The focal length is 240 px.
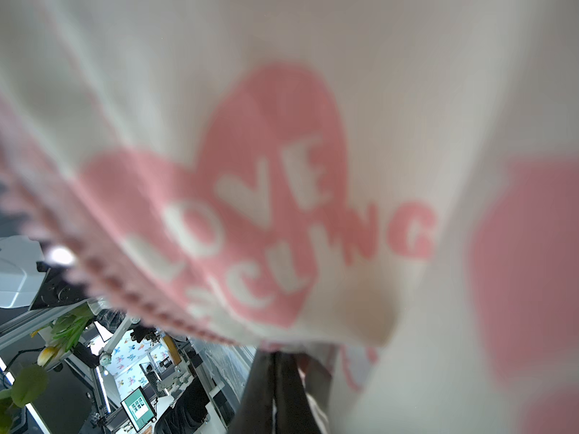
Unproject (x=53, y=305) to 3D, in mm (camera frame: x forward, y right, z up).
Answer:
(289, -292, -101)

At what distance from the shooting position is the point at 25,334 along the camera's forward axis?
58.0 centimetres

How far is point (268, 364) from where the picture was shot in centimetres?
8.0

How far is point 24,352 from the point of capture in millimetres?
633

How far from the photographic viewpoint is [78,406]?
780 mm

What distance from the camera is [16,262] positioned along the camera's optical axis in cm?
25.0

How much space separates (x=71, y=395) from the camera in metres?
0.761

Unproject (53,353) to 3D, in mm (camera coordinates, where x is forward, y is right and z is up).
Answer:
(641, -647, -348)

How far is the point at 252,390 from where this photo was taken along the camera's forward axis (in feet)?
0.228

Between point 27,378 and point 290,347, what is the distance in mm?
892

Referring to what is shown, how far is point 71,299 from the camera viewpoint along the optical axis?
0.983 ft

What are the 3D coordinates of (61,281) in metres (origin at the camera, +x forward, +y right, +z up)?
(0.282, -0.274, -0.072)

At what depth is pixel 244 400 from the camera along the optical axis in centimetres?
6.7
